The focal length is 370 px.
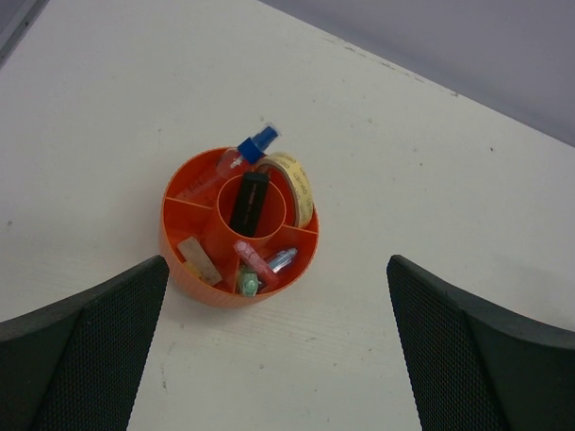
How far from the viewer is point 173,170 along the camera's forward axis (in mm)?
436

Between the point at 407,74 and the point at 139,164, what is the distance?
0.506 m

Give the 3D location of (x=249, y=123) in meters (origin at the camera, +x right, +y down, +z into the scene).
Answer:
(-0.052, -0.125, 0.502)

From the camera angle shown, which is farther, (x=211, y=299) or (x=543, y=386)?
(x=211, y=299)

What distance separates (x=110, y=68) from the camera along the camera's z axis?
46.0 cm

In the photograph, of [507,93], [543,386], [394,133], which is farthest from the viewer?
[507,93]

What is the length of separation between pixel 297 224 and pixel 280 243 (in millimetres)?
33

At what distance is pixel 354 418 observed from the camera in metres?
0.396

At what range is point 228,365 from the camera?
1.224 ft

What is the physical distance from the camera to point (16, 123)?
394 mm

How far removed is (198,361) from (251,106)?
13.22 inches

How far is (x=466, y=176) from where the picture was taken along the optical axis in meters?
0.619

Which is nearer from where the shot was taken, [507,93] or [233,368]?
[233,368]

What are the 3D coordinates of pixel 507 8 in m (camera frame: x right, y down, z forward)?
(0.361, -0.339, 0.594)

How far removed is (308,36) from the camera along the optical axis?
0.616 m

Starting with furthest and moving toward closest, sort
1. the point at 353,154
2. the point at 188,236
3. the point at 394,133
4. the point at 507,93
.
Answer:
the point at 507,93
the point at 394,133
the point at 353,154
the point at 188,236

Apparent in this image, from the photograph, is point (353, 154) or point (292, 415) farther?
point (353, 154)

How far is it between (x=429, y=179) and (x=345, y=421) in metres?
0.378

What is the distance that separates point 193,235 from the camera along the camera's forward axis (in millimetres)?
371

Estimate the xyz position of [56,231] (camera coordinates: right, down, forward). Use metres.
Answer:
(-0.231, 0.016, 0.366)

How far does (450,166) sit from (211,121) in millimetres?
399

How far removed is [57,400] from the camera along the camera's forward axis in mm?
82

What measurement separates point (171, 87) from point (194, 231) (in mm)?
223
